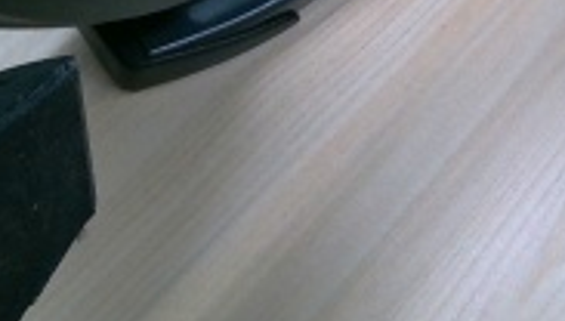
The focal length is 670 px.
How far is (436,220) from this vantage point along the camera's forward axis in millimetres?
178

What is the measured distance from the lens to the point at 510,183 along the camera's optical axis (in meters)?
0.18

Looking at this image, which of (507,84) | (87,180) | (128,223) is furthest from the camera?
(507,84)

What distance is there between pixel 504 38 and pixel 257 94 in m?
0.08

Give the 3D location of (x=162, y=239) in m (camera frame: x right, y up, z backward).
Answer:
(-0.028, -0.018, -0.170)

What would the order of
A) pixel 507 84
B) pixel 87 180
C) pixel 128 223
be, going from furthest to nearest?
pixel 507 84 → pixel 128 223 → pixel 87 180

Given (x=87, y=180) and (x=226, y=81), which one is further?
(x=226, y=81)

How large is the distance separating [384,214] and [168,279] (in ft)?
0.18

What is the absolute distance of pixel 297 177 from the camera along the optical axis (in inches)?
6.97

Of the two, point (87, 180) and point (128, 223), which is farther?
point (128, 223)

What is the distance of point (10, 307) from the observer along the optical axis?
8.2 centimetres

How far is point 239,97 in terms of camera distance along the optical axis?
0.18 metres

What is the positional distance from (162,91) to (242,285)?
0.177 ft

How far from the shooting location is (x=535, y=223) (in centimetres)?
18.1

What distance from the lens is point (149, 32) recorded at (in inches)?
6.66

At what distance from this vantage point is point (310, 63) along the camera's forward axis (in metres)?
0.18

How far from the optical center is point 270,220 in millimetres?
174

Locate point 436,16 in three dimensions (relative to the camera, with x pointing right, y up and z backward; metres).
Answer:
(0.046, 0.043, -0.193)

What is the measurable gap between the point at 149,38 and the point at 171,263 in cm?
5.5

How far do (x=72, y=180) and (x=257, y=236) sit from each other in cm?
8.4

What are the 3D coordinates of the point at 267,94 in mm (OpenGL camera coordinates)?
(-4, 18, -182)

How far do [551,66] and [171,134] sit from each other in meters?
0.11

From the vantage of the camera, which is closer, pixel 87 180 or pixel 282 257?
pixel 87 180
